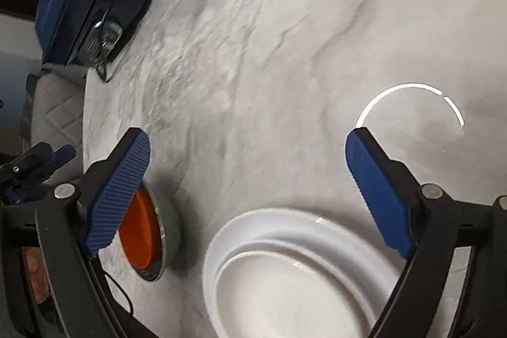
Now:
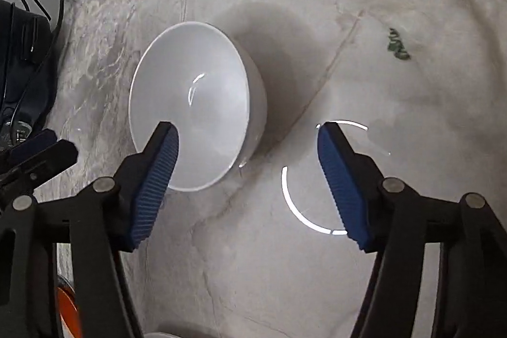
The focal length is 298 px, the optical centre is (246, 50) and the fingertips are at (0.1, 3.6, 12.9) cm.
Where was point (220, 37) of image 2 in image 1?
out of view
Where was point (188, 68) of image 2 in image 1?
out of view
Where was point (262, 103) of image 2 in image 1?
out of view
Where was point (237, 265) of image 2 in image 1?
[365, 83]
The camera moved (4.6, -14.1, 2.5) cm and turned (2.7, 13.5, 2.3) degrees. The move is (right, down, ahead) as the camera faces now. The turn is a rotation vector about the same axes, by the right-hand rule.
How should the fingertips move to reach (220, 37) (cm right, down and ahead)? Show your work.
In image 1: out of view, so can't triangulate
Depth ~ 18.2 cm
Right of the camera = (x - centre x) * depth / focal length = (220 - 246) * 18.2 / 298 = -1.6 cm
Down from the camera = (y - centre y) * depth / focal length = (37 - 50) * 18.2 / 298 = -0.8 cm
Offset = (right, down, depth) - fingertips = (-1.6, -0.8, 18.2) - (0.1, 3.6, 12.9) = (-1.7, -4.4, 5.3) cm
Would the fingertips close on that exact spot? no
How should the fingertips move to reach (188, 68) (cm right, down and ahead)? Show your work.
In image 1: out of view, so can't triangulate
Depth ~ 22.1 cm
Right of the camera = (x - centre x) * depth / focal length = (188 - 246) * 22.1 / 298 = -4.3 cm
Down from the camera = (y - centre y) * depth / focal length = (68 - 50) * 22.1 / 298 = 1.3 cm
Offset = (right, down, depth) - fingertips = (-4.3, 1.3, 22.1) - (0.1, 3.6, 12.9) = (-4.4, -2.3, 9.2) cm
Would the fingertips close on that exact spot? no
